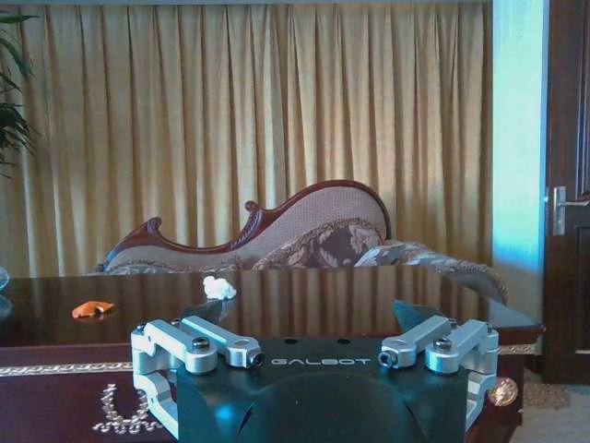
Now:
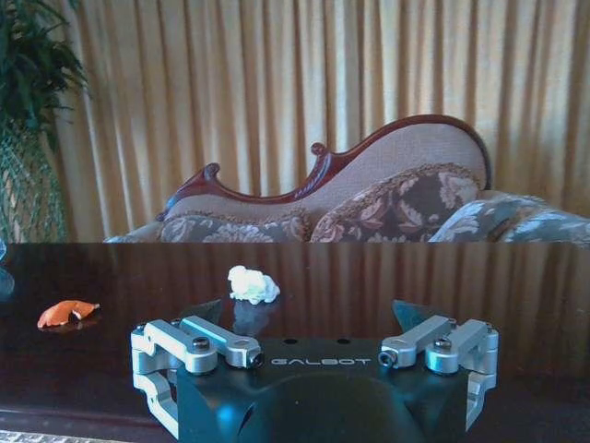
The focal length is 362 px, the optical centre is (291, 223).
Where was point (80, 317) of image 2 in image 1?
[103, 310]
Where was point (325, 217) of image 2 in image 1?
[258, 263]
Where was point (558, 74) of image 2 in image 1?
[434, 152]
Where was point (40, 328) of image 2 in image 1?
[75, 318]
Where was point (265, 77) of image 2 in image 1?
[204, 144]
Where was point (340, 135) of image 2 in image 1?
[269, 195]
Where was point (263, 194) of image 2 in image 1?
[200, 246]
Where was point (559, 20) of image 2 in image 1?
[430, 114]
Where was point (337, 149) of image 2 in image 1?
[267, 207]
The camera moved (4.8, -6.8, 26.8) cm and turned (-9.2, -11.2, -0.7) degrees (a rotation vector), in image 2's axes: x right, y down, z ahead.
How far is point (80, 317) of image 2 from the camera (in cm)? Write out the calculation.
In image 1: (103, 310)
Lens distortion: small
Without the rotation = (103, 310) rotated by (9.2, 11.2, 0.7) degrees = (188, 244)
Parallax in x = 188 - 80 = 108 px
Pixels from centre = 188 - 291 = -103 px
Depth = (focal length * move right - pixels from centre * move ahead) / parallax = (362 * 4.8 - (-103) * 26.8) / 108 = (1737.6 - (-2760.4)) / 108 = 4498 / 108 = 41.6 cm
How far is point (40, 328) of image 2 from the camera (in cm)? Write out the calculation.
In image 1: (75, 318)
Lens distortion: small
Without the rotation = (75, 318) rotated by (9.2, 11.2, 0.7) degrees = (166, 250)
Parallax in x = 166 - 40 = 126 px
Pixels from centre = 166 - 291 = -125 px
Depth = (focal length * move right - pixels from centre * move ahead) / parallax = (362 * 4.8 - (-125) * 26.8) / 126 = (1737.6 - (-3350)) / 126 = 5087.6 / 126 = 40.4 cm
